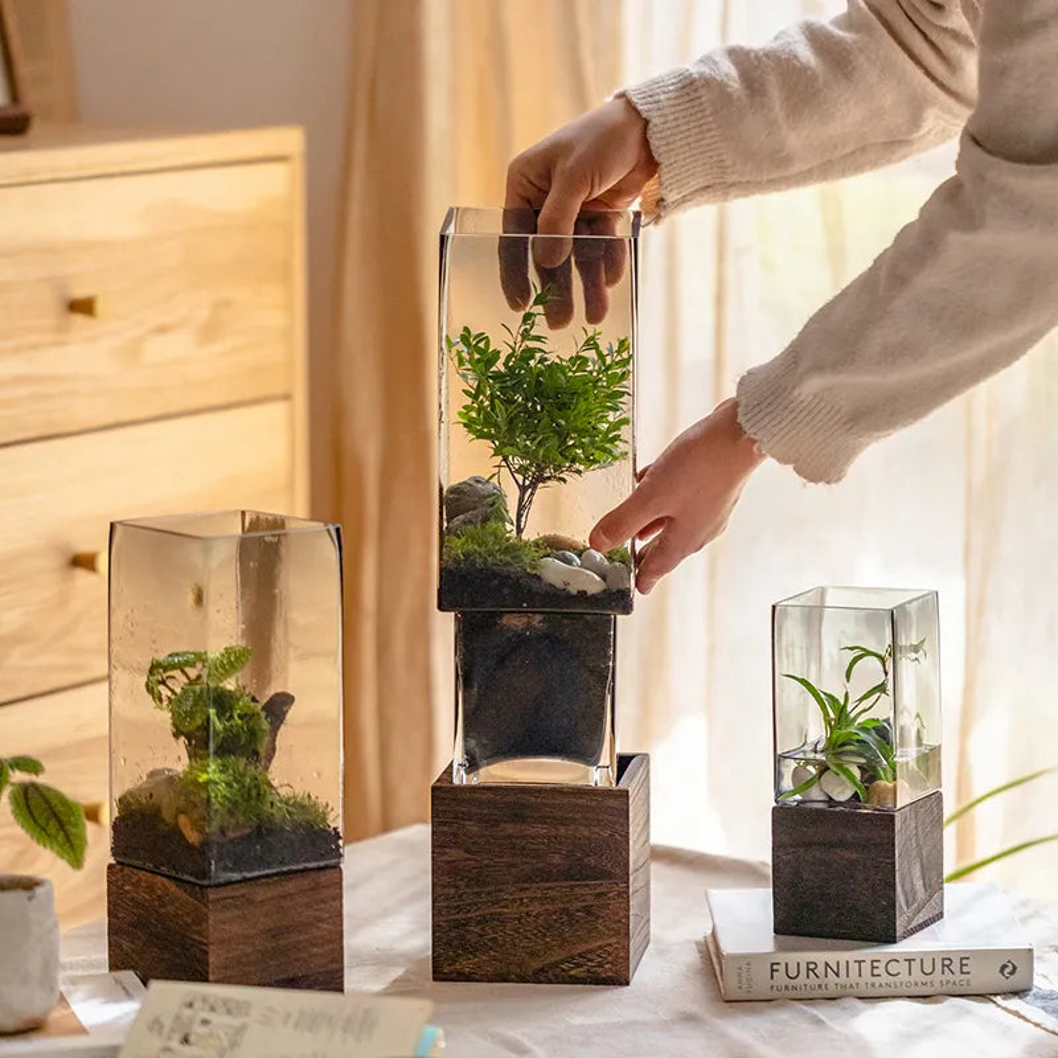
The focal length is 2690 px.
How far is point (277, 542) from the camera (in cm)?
190.4
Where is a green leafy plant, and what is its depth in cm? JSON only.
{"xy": [544, 404], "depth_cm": 197.3}
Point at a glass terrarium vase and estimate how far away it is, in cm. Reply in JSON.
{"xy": [533, 410], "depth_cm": 197.8}
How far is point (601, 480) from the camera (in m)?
1.99
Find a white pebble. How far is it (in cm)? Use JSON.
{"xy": [570, 577], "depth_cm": 199.1}
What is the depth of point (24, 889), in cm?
180.2
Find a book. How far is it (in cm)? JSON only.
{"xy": [870, 967], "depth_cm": 197.6}
